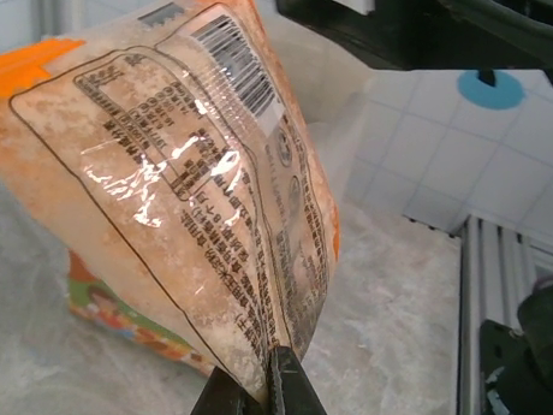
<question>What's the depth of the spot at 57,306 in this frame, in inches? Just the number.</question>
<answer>16.8</answer>
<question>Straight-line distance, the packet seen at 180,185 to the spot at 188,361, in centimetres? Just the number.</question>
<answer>33.7</answer>
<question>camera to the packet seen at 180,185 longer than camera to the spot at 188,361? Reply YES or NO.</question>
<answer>NO</answer>
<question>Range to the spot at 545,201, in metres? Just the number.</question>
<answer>0.677</answer>
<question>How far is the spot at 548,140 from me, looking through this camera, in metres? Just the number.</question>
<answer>0.631</answer>
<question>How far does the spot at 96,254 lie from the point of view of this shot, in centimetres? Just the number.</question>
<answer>6.0</answer>
